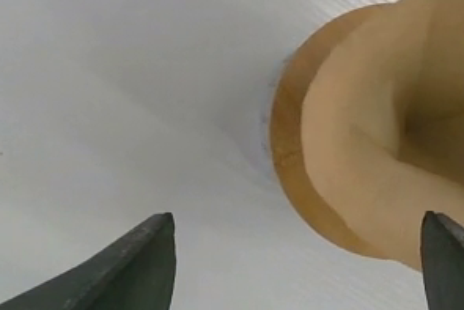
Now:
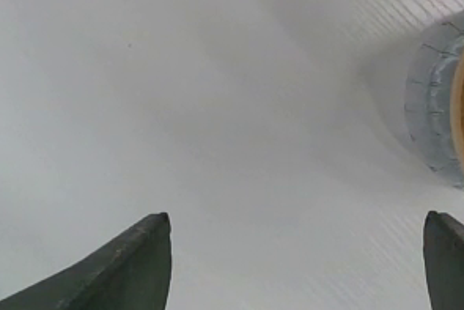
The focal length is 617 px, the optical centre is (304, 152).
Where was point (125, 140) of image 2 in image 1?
[7, 232]
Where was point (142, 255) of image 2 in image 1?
on the gripper
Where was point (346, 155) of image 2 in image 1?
[218, 201]
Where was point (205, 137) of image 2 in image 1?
[82, 213]
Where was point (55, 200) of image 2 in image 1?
out of view
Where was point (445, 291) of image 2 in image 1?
on the gripper
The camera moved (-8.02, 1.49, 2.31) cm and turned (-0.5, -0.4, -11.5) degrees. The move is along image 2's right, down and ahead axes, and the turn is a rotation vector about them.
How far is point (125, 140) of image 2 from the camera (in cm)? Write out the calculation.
In image 1: (7, 232)
Lens distortion: small
Corrected for the turn = (7, 232) rotated by (0.5, 0.4, 11.5) degrees = (3, 166)
Shift in x = 3 - 125 = -122 px
Pixels from centre = 3 - 304 = -301 px
Depth = (focal length * move right - pixels from centre * move ahead) / shift = (617 * (-8.02) - (-301) * 2.31) / (-122) = (-4948.34 - (-695.31)) / (-122) = -4253.03 / (-122) = 34.9 cm
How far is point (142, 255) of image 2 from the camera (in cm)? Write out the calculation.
In image 1: it moves with the camera, so can't triangulate
Depth by eye: about 12.3 cm
